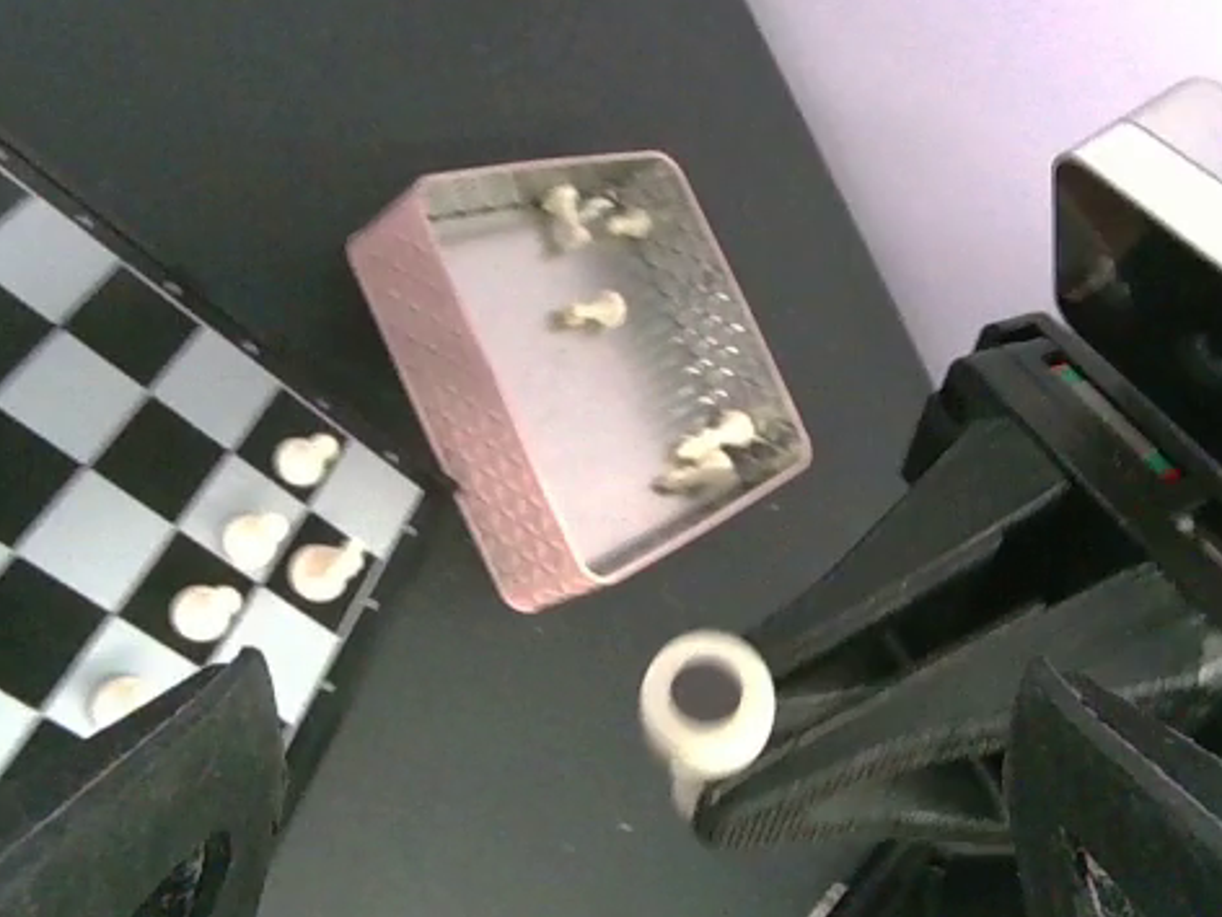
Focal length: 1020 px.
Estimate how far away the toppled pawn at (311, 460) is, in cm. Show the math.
Actual size ≈ 2.1 cm
Opposite edges: (275, 467), (339, 456)
Size in the image = √((339 - 275)² + (467 - 456)²) = 65 px
Distance from the camera = focal length · actual size / size in the image = 1020 · 2.1 / 65 = 33.0 cm
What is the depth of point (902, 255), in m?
0.761
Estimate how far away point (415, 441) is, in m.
0.401
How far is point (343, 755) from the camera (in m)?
0.335
